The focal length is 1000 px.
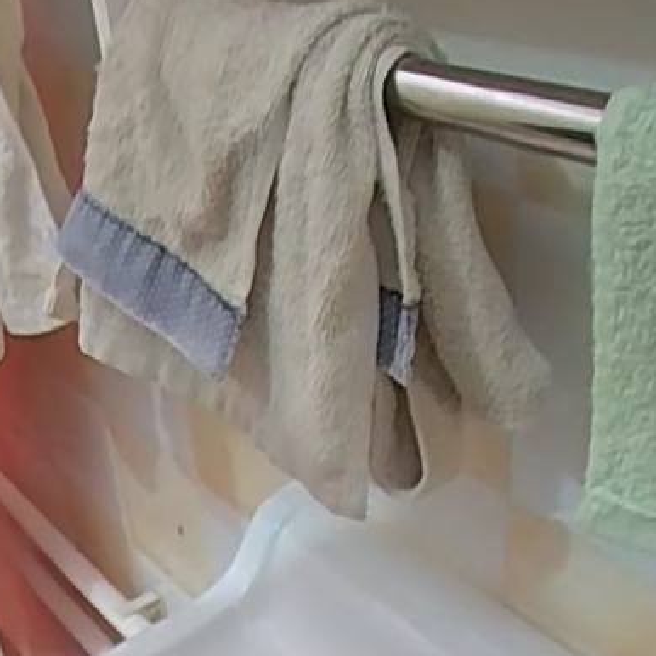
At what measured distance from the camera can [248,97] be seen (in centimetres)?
33.3

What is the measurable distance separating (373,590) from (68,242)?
0.833 feet

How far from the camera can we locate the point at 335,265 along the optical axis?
12.77 inches

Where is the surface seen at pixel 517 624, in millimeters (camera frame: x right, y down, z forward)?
(92, 144, 484)

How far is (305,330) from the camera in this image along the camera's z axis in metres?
0.348

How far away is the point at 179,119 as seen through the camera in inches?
14.50

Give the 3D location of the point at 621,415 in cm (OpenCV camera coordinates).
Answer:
(8.0, 2.4, 27.6)

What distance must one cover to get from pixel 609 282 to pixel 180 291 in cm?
18.9

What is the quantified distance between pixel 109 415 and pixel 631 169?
0.666m

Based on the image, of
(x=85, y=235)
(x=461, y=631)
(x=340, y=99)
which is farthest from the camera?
(x=461, y=631)

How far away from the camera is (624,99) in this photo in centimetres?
25.1

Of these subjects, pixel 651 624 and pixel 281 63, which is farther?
pixel 651 624

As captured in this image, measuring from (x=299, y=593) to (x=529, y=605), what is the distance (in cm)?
13.8

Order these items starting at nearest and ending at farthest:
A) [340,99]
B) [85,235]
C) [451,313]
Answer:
[340,99]
[451,313]
[85,235]

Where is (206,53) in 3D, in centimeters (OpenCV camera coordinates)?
(-4.3, -9.8, 36.0)

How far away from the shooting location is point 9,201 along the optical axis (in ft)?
1.574

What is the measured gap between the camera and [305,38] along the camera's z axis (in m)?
0.324

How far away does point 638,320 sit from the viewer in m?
0.266

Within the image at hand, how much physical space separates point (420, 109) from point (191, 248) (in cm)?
11.9

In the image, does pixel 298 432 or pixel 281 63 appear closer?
pixel 281 63

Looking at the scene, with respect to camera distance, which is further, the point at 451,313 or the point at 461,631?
the point at 461,631

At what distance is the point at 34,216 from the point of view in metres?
0.488

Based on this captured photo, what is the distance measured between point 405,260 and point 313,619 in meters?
0.284
